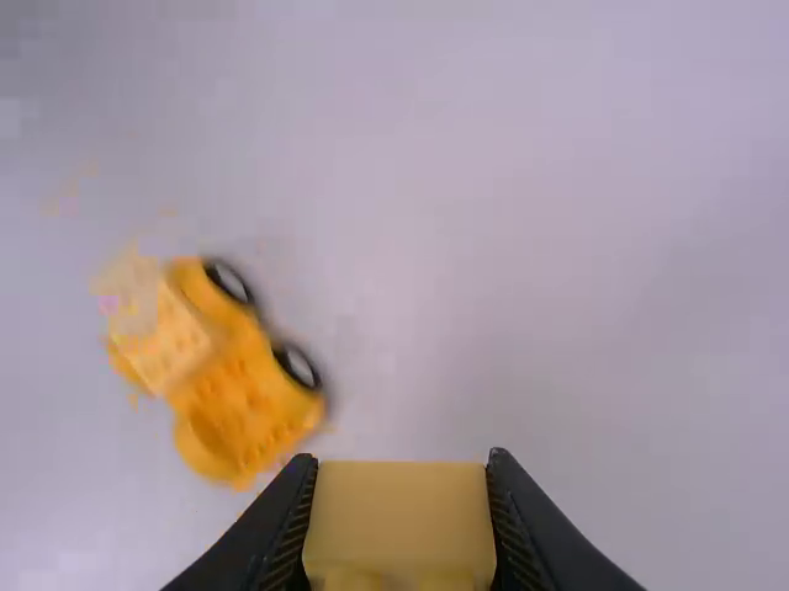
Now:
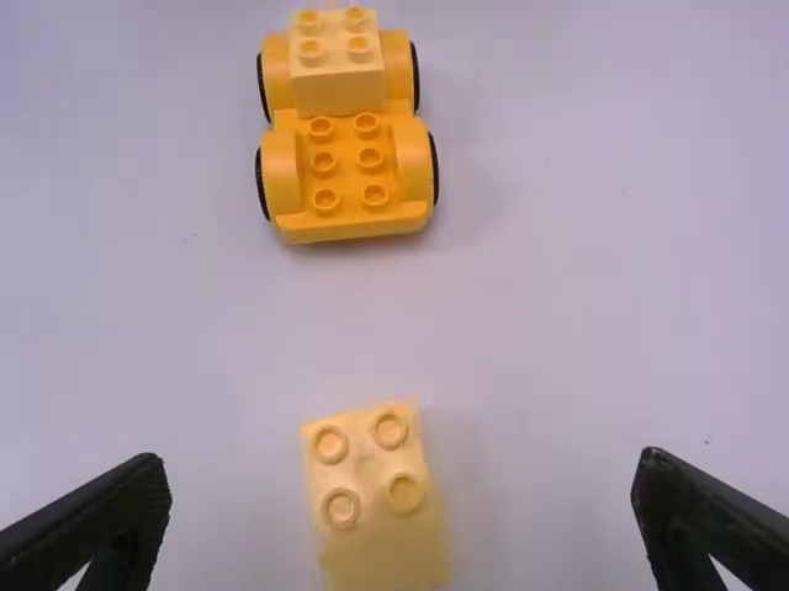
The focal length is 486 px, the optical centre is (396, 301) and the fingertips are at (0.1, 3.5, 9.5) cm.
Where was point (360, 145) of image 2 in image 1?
[240, 388]
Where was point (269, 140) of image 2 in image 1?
[179, 443]
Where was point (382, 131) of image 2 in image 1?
[243, 368]
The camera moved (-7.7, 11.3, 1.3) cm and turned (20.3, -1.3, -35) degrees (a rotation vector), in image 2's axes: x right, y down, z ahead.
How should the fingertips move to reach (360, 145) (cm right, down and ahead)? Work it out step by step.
In image 1: (240, 388)
Lens distortion: small
With the camera's turn undone = (240, 388) rotated by (-20.3, 1.3, 35) degrees = (160, 454)
Shift in y = 454 - 145 = 309 px
Pixels from centre = 454 - 301 = 153 px
Depth = (focal length · move down - pixels from centre · move ahead) / shift = (486 · 11.3 - 153 · 1.3) / 309 = (5491.8 - 198.9) / 309 = 5292.9 / 309 = 17.1 cm
Right of the camera = (x - centre x) · depth / focal length = (360 - 396) · 17.1 / 486 = -1.3 cm
Down from the camera = (y - centre y) · depth / focal length = (145 - 301) · 17.1 / 486 = -5.5 cm
From the fingertips = (right, down, depth) - fingertips = (-1.3, -5.5, 17.1) - (0.1, 3.5, 9.5) = (-1.4, -9.0, 7.6) cm
If I closed now, would that point be between the fingertips? no
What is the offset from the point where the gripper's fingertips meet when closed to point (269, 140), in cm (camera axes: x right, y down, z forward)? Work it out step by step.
In image 1: (179, 443)
Lens distortion: small
With the camera's turn undone = (179, 443) rotated by (-20.3, 1.3, 35) degrees = (65, 466)
Shift in y = 466 - 140 = 326 px
Pixels from centre = 466 - 301 = 165 px
Depth = (focal length · move down - pixels from centre · move ahead) / shift = (486 · 11.3 - 165 · 1.3) / 326 = (5491.8 - 214.5) / 326 = 5277.3 / 326 = 16.2 cm
Right of the camera = (x - centre x) · depth / focal length = (269 - 396) · 16.2 / 486 = -4.2 cm
Down from the camera = (y - centre y) · depth / focal length = (140 - 301) · 16.2 / 486 = -5.4 cm
From the fingertips = (right, down, depth) - fingertips = (-4.2, -5.4, 16.2) - (0.1, 3.5, 9.5) = (-4.3, -8.9, 6.7) cm
If I closed now, would that point be between the fingertips? no
